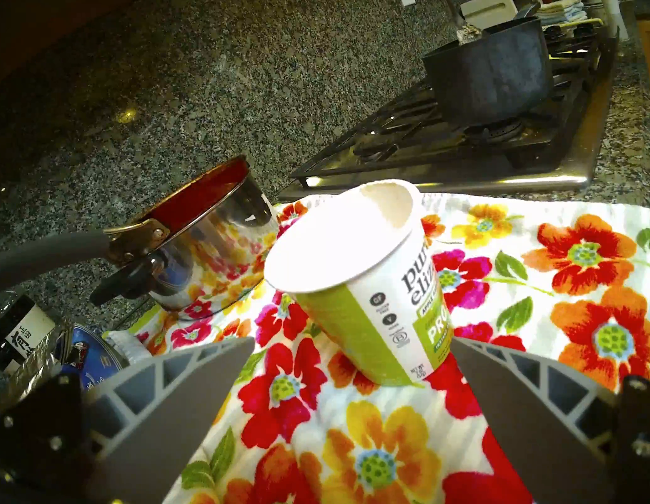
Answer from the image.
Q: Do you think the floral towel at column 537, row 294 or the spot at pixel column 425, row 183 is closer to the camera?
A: the floral towel at column 537, row 294
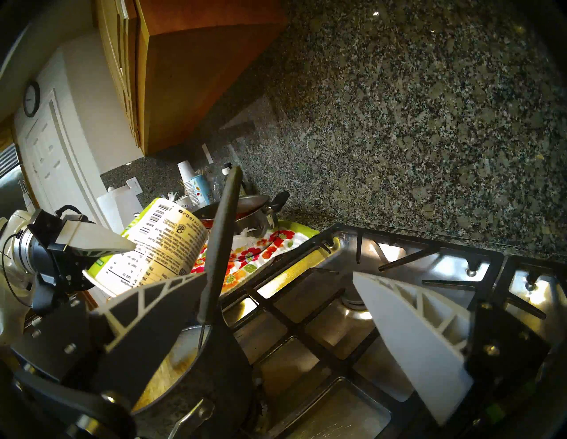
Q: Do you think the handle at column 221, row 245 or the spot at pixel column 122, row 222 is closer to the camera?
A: the handle at column 221, row 245
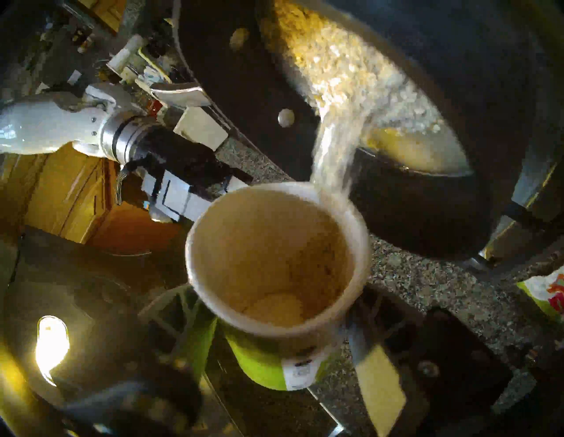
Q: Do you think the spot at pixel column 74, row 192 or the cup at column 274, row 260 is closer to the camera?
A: the cup at column 274, row 260
